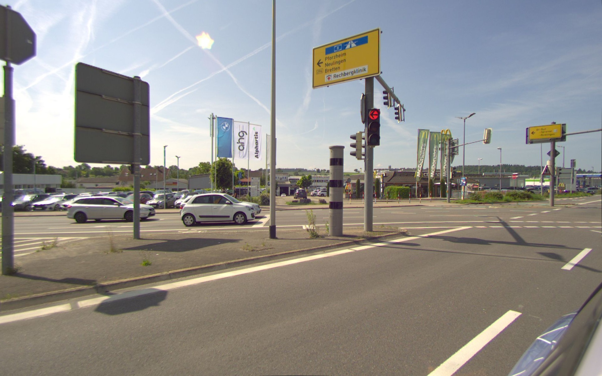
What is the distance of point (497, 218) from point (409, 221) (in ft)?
14.2

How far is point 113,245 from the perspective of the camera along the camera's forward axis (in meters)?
8.96

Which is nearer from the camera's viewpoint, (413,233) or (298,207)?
(413,233)

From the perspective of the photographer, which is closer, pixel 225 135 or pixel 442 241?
pixel 442 241

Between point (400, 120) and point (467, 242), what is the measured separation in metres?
11.2

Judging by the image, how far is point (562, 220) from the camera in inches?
550

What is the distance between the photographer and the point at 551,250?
723 cm

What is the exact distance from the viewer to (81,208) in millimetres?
18083

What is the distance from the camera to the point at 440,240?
338 inches

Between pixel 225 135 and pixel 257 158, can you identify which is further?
pixel 257 158

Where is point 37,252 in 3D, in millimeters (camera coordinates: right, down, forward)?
(-6730, 1694, 8071)

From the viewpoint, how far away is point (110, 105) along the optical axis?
9.77 m

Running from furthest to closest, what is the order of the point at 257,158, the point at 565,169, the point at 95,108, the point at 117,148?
the point at 565,169 → the point at 257,158 → the point at 117,148 → the point at 95,108

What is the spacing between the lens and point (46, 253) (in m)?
7.84

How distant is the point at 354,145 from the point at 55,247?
9.52m

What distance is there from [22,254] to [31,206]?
26.4 m

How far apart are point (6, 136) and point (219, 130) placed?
23.1 m

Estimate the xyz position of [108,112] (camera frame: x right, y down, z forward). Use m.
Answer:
(-5.88, -2.16, 9.69)

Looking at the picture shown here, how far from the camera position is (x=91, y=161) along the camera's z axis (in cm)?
937

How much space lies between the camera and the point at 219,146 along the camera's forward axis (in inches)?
1106

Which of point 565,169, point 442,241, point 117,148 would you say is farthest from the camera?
point 565,169

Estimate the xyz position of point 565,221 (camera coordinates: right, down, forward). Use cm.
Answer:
(1153, 152, 1336)

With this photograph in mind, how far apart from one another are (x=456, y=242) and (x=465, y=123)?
28.0m
